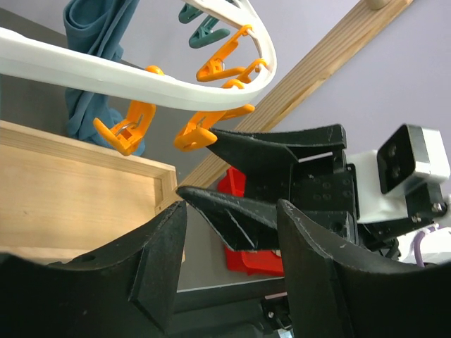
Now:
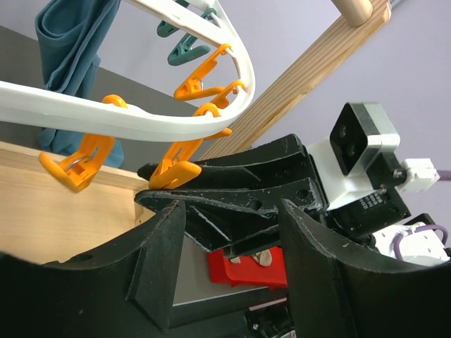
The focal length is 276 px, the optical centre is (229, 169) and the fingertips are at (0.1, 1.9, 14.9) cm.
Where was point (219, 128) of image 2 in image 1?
[242, 102]
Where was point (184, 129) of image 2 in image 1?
[212, 98]
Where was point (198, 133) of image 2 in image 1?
[223, 104]
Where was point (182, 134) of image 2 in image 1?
[209, 103]
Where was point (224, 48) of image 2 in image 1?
[245, 29]
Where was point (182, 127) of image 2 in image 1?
[210, 96]
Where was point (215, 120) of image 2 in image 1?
[240, 91]
